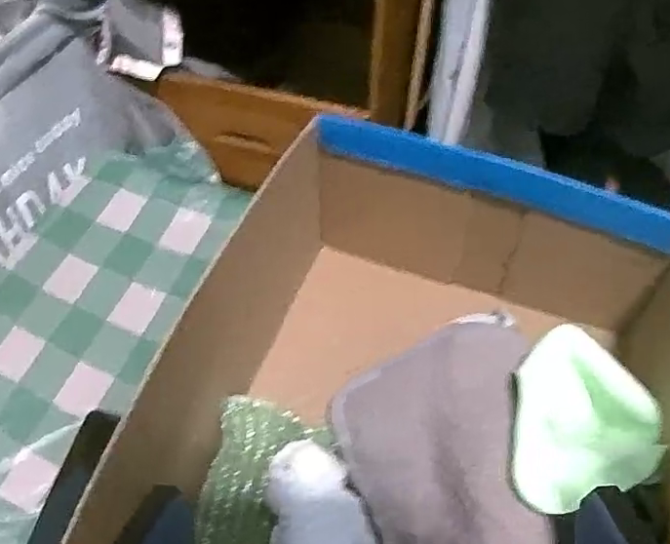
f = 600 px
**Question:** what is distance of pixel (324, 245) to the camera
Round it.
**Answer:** 0.41 metres

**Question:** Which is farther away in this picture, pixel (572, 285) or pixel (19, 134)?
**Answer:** Pixel (19, 134)

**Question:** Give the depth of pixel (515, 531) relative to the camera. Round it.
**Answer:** 0.22 metres

